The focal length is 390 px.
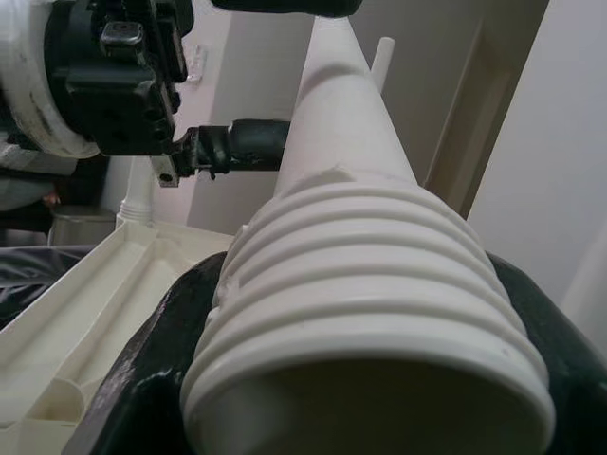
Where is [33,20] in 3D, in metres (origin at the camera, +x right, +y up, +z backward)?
(-0.079, 0.059, -0.111)

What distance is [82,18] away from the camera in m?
0.116

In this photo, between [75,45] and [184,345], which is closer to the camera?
[184,345]

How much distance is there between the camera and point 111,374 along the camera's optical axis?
0.198 ft

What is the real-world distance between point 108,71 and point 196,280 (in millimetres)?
81

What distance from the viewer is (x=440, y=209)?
6.2 cm

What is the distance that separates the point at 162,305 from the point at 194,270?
0.43 inches

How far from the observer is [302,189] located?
0.213 ft

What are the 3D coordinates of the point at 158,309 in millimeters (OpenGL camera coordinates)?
(-26, -16, -68)

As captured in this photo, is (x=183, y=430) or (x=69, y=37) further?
(x=69, y=37)

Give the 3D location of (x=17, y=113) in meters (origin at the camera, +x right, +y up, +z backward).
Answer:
(-0.091, 0.035, -0.120)

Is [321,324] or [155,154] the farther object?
[155,154]

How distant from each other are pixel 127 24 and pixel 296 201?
3.82 inches

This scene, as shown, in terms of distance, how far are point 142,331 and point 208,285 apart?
14 millimetres

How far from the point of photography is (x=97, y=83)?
11.5cm

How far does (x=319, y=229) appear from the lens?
0.194 feet

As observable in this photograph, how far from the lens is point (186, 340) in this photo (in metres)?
0.063

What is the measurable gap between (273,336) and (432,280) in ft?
0.083

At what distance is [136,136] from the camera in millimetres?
131

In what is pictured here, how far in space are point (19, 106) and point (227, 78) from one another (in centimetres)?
84.6

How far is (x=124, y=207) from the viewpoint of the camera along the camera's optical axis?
0.632 meters
